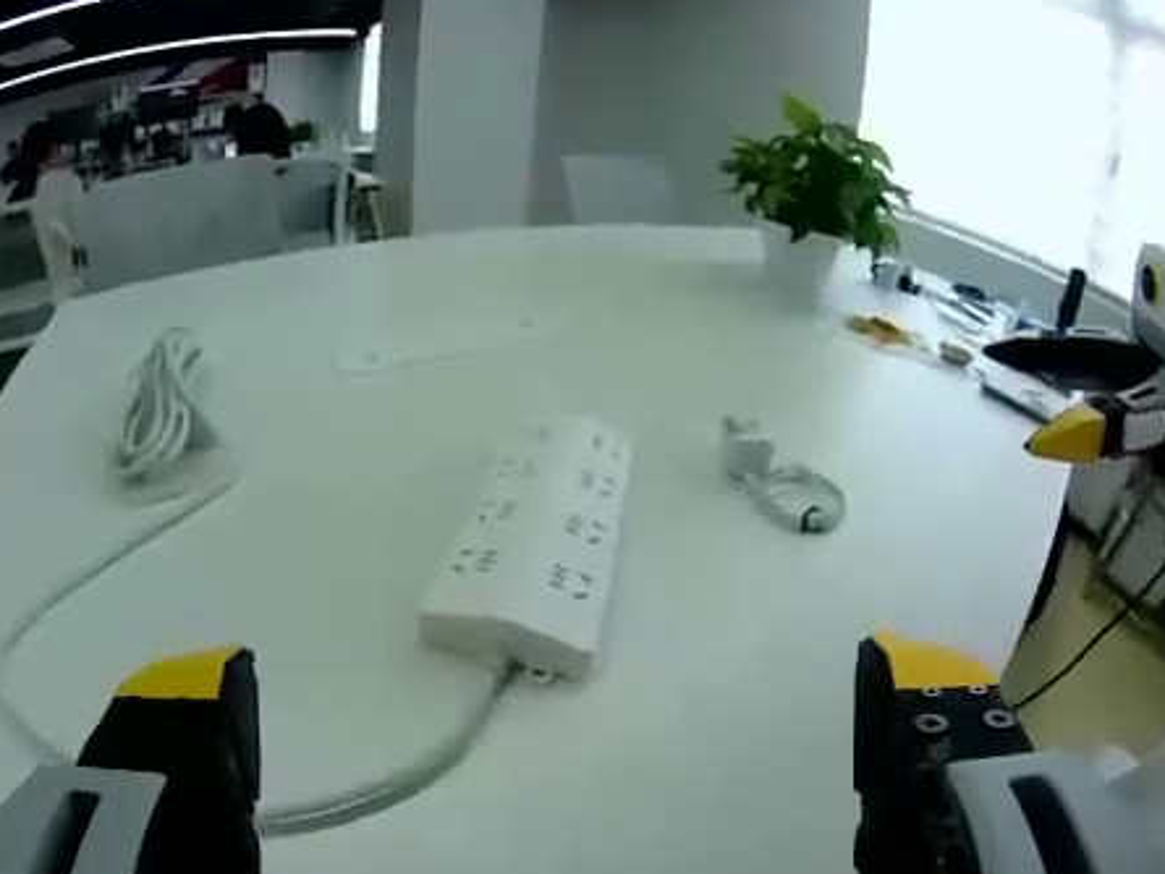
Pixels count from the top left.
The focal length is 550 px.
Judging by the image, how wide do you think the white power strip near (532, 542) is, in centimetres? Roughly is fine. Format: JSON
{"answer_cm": 9}
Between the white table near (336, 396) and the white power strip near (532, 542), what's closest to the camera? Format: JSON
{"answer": "white power strip"}
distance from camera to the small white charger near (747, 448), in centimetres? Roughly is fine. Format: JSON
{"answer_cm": 41}
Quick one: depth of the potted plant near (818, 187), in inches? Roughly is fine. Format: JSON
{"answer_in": 32}
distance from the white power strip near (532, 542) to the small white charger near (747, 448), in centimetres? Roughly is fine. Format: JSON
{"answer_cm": 20}
